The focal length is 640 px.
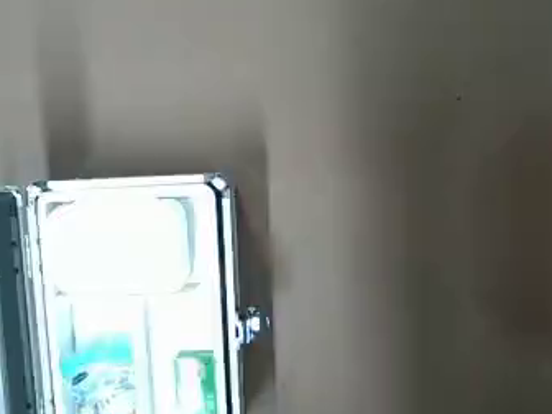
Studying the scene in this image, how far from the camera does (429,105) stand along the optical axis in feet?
2.01

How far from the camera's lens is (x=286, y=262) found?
62.0cm

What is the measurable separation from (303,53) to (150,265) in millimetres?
248

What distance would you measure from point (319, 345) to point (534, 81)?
321 millimetres

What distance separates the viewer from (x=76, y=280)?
508mm

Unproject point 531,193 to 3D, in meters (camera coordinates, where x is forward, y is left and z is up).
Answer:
(0.621, -0.241, 0.013)

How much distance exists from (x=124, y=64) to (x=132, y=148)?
79mm

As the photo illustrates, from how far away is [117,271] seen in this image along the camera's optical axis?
1.671ft

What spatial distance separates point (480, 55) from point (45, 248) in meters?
0.43

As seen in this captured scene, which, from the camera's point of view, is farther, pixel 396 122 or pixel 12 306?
pixel 396 122

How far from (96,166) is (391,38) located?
0.996 feet

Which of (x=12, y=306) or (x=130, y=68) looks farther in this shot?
(x=130, y=68)

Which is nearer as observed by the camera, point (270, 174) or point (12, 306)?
point (12, 306)

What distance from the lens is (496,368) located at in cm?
63.3

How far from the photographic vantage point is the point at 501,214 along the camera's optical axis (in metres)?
0.62

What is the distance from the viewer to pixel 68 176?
608 mm

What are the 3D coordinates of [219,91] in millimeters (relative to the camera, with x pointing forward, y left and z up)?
(606, 54, 109)

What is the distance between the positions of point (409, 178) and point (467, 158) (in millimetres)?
57

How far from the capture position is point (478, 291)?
2.055 feet

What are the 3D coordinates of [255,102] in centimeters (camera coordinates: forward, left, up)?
(60.8, 2.0, 9.8)

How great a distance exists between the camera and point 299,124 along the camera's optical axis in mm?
610
